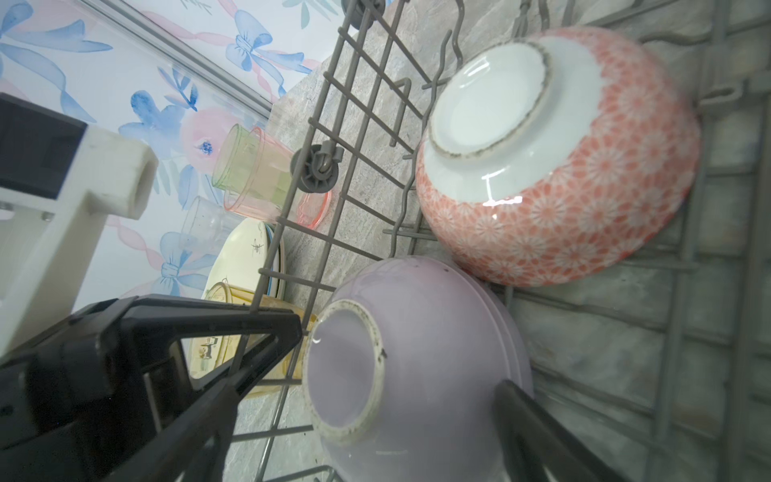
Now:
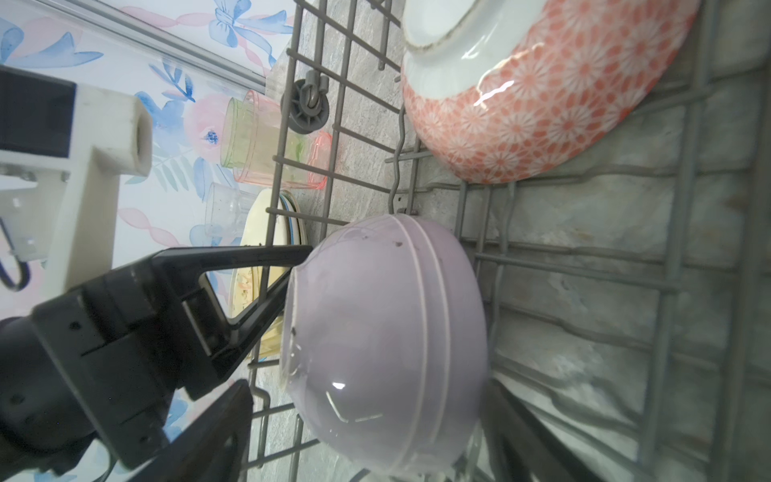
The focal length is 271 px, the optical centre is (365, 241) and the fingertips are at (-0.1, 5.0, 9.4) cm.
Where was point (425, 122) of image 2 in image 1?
[438, 214]
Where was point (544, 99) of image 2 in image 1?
[558, 231]
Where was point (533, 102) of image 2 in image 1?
[547, 231]
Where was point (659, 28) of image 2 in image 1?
[662, 195]
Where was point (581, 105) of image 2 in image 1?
[589, 243]
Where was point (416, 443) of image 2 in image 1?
out of view
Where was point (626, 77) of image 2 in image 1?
[630, 228]
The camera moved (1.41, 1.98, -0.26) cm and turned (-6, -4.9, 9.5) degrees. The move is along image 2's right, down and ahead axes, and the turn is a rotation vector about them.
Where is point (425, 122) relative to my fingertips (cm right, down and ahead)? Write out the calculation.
Match in image 1: (438, 214)
Lens distortion: small, but non-square pixels can throw off triangulation
Depth by eye: about 12.1 cm
Right of the camera: about 2.7 cm
Down from the camera: about -5.0 cm
Offset = (right, down, depth) - fingertips = (2.7, -5.0, 12.1) - (-0.1, 5.0, 9.4) = (2.8, -10.0, 2.7) cm
Would closing now pinch that exact spot? no
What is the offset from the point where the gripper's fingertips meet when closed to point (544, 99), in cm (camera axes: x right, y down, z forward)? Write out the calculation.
Match in image 1: (558, 231)
Lens distortion: small, but non-square pixels can throw off triangulation
Depth by eye: about 9.1 cm
Right of the camera: about 6.1 cm
Down from the camera: about -4.5 cm
Offset = (right, down, depth) - fingertips = (6.1, -4.5, 9.1) - (-0.1, 5.0, 9.4) = (6.2, -9.5, -0.3) cm
Would closing now pinch that exact spot? no
